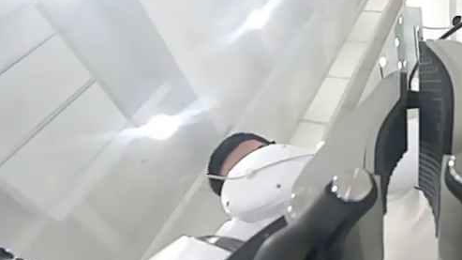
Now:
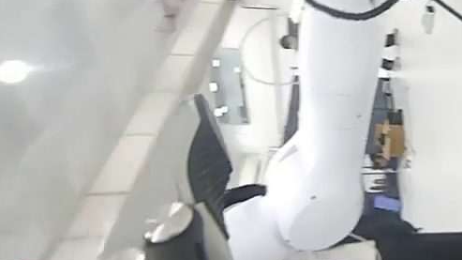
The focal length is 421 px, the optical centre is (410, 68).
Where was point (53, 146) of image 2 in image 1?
[281, 79]
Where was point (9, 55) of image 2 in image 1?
[256, 7]
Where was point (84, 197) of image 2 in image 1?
[299, 122]
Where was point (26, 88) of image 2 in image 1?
[266, 33]
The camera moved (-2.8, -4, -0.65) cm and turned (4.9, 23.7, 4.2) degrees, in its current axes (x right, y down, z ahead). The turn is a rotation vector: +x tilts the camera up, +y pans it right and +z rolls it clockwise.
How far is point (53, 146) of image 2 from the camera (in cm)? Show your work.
Same point in image 1: (281, 79)
Lens distortion: small
Without the rotation = (281, 79) rotated by (-4.9, -23.7, -4.2) degrees = (48, 143)
Shift in x = 48 - 53 = -5 px, too small to triangulate
Estimated depth ≈ 449.9 cm
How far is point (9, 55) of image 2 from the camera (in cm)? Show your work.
Same point in image 1: (256, 7)
Lens distortion: small
Without the rotation = (256, 7) rotated by (-4.9, -23.7, -4.2) degrees = (5, 54)
Shift in x = 5 - 9 = -4 px, too small to triangulate
Estimated depth ≈ 405.8 cm
